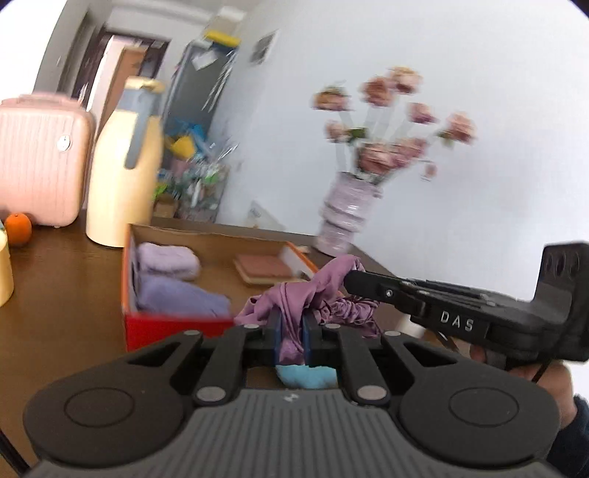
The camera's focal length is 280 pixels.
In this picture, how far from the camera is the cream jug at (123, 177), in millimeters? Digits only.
394
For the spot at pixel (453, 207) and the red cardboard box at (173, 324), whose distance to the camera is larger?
spot at pixel (453, 207)
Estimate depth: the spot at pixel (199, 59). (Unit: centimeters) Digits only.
232.7
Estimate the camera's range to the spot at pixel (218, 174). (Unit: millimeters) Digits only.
2051
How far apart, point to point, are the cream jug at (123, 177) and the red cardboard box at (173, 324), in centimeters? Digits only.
28.7
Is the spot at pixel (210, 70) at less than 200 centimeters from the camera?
No.
